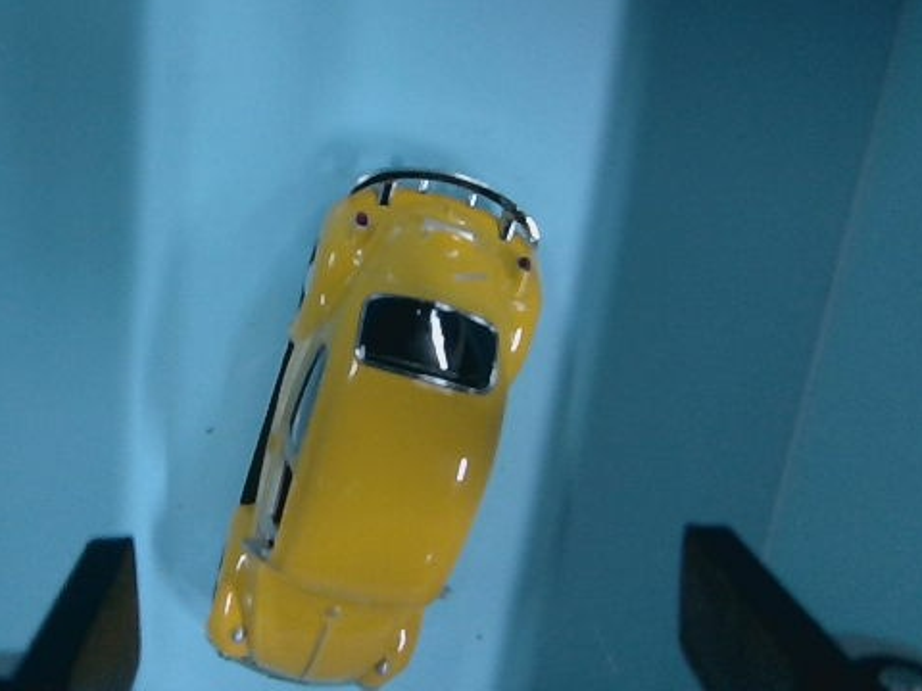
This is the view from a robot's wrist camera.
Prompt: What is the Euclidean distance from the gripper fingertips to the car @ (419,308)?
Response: 0.045 metres

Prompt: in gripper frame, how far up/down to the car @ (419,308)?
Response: up: 0.041 metres

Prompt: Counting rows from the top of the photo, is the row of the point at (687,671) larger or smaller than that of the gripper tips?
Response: larger

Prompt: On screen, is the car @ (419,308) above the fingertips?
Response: yes

